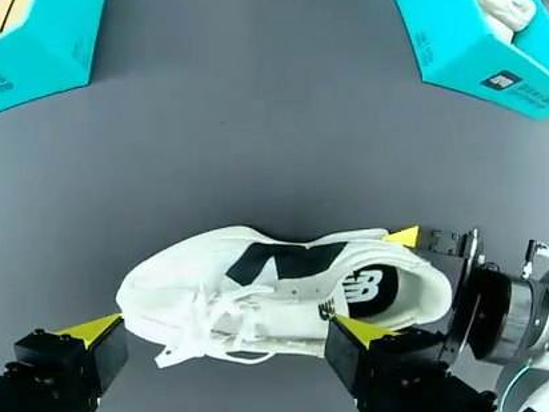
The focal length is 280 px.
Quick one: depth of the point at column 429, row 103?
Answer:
12.5 in from the camera.
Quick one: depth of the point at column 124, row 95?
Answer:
10.4 in from the camera.
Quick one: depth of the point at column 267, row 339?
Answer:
7.8 in from the camera.
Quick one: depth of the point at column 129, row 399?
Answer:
10.1 in from the camera.
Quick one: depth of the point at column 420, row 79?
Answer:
12.4 in from the camera.
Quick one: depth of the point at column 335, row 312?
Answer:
7.6 in from the camera.
